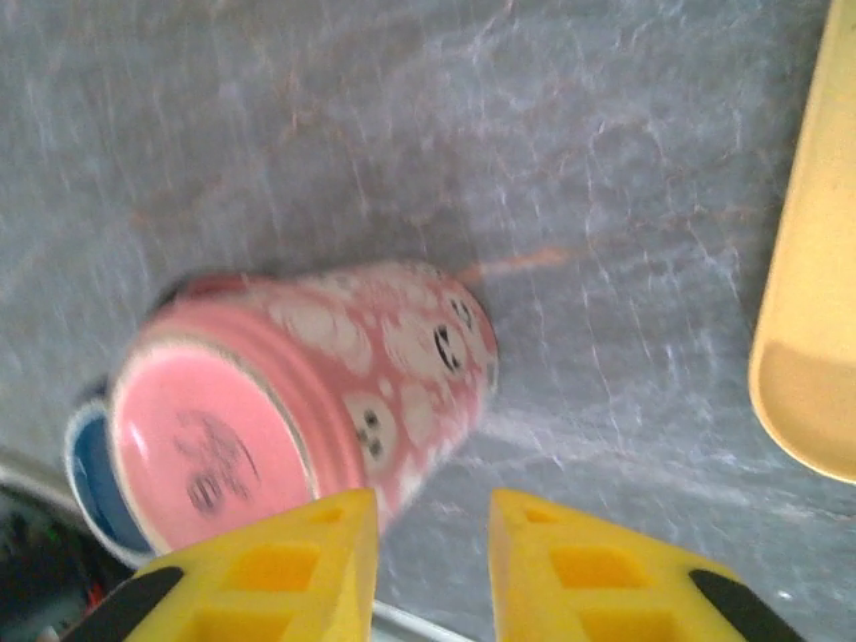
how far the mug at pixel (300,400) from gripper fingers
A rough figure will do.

Measured at the fingertips, my distance to the mug at pixel (300,400) is 4 cm.

